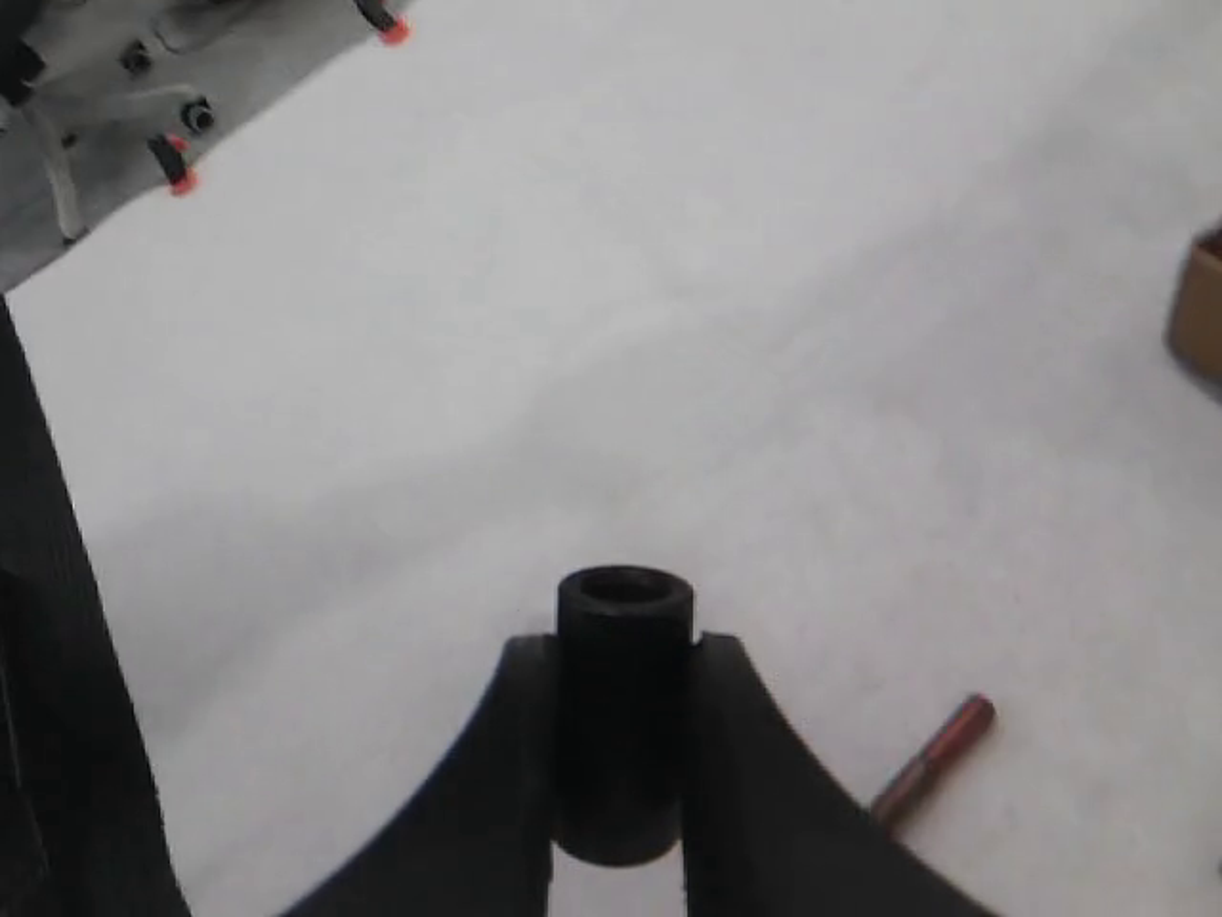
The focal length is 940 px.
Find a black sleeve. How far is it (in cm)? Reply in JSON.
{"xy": [625, 734], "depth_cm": 10.8}
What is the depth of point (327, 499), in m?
0.435
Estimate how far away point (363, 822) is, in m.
0.351
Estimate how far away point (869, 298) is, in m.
0.399
